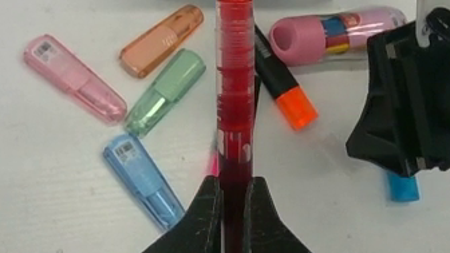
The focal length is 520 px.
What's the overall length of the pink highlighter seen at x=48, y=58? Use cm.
around 8.5 centimeters
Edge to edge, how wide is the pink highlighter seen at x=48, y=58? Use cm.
It's about 2.5 centimeters across.
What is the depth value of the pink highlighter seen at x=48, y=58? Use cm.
37.9 centimeters.
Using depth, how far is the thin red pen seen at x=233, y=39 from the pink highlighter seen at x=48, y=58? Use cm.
approx 29.7 centimeters
